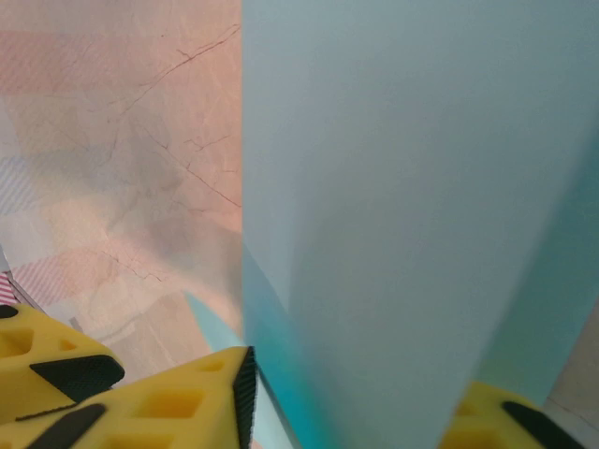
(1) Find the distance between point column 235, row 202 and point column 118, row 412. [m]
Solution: 0.079 meters
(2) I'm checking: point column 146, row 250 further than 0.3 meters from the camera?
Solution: no
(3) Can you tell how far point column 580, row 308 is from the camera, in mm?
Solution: 68 millimeters
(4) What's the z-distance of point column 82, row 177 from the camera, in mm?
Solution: 220 millimeters
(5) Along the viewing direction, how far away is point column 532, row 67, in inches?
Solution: 2.4 inches
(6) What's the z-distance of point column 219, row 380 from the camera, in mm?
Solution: 71 millimeters
